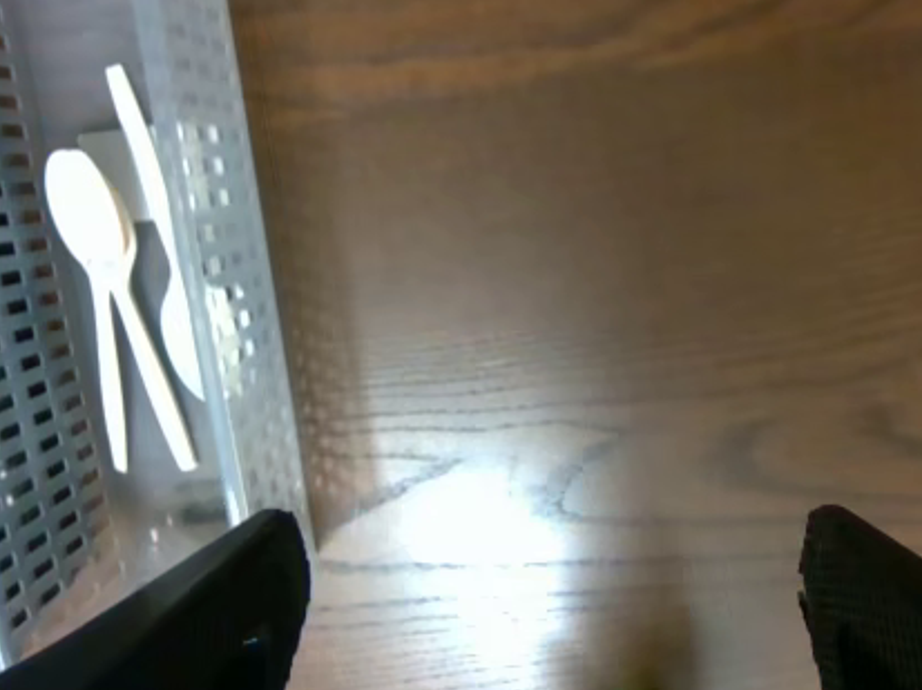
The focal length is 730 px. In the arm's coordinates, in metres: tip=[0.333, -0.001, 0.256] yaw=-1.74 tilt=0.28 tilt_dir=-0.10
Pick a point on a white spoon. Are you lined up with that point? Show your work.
White spoon: at (88, 213)
Where the gripper would land: (554, 290)
Gap right in the image ≈ -0.221 m
Gap up in the image ≈ 0.038 m
Image right, in the arm's axes = (cos(yaw), sin(yaw)) = (cos(-1.74), sin(-1.74)) = (-0.168, -0.986)
Image up, in the arm's axes = (-sin(yaw), cos(yaw)) = (0.986, -0.168)
Move = gap right * image right + gap up * image up = -0.221 * (-0.168, -0.986) + 0.038 * (0.986, -0.168) = (0.075, 0.212) m
Target = tip + move = (0.333, -0.001) + (0.075, 0.212) = (0.408, 0.211) m
Distance to move = sqrt(0.075^2 + 0.212^2) = 0.225 m
Lined up (within 0.02 m)? 0.225 >= 0.02, so no
